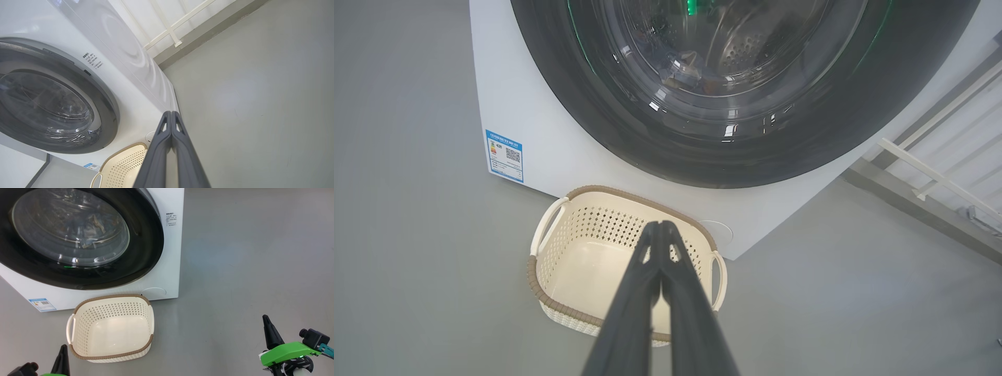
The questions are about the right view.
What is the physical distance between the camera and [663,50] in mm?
337

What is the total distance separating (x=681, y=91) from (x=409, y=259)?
48.6 cm

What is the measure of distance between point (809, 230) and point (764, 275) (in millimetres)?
312

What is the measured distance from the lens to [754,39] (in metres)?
0.315

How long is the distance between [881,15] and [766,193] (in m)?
0.282

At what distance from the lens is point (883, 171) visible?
1392 millimetres

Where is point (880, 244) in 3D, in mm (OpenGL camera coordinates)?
(814, -238, -952)

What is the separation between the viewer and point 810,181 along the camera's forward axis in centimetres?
41.8

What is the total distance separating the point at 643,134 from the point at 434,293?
387 mm

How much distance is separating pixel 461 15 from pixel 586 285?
96.3cm

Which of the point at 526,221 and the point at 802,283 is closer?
the point at 526,221

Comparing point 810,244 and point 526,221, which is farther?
point 810,244

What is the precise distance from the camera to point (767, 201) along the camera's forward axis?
0.460 metres

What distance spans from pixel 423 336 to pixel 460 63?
2.226ft

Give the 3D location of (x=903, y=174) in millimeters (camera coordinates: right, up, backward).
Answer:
(1378, 48, -1440)

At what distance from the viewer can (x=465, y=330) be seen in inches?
13.54

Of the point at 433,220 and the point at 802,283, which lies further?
the point at 802,283

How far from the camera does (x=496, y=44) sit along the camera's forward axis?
1.071 ft

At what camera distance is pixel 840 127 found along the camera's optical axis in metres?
0.306

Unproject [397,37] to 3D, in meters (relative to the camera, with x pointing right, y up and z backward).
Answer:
(-0.720, 0.385, -0.616)

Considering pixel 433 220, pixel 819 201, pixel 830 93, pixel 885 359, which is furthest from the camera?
pixel 819 201

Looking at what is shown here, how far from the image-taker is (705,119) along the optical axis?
0.369 meters

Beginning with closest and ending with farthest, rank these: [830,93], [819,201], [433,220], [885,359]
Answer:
[830,93] → [433,220] → [885,359] → [819,201]
